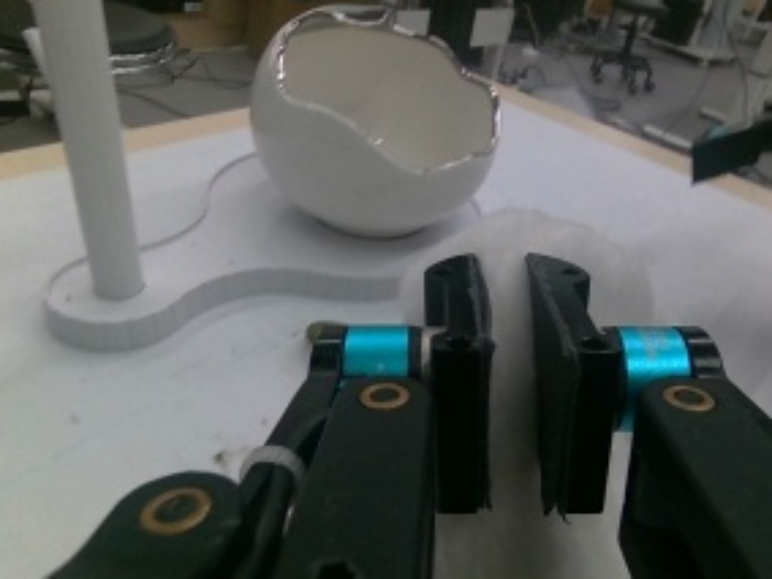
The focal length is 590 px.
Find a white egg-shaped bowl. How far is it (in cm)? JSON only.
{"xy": [373, 112], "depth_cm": 36.9}
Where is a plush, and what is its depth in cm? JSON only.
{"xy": [531, 569], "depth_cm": 9.6}
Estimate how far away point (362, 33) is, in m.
0.332
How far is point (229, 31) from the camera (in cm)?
260.5
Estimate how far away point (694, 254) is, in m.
0.424
